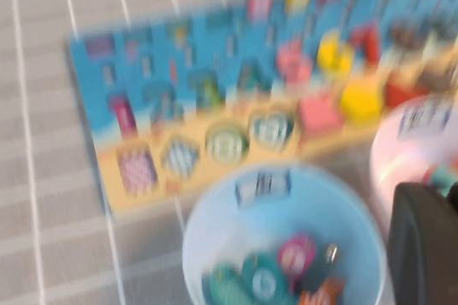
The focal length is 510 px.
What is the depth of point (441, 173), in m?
0.411
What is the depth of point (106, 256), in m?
0.371
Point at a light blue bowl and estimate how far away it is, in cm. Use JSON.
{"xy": [234, 221], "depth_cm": 36.6}
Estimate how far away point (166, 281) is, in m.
0.360
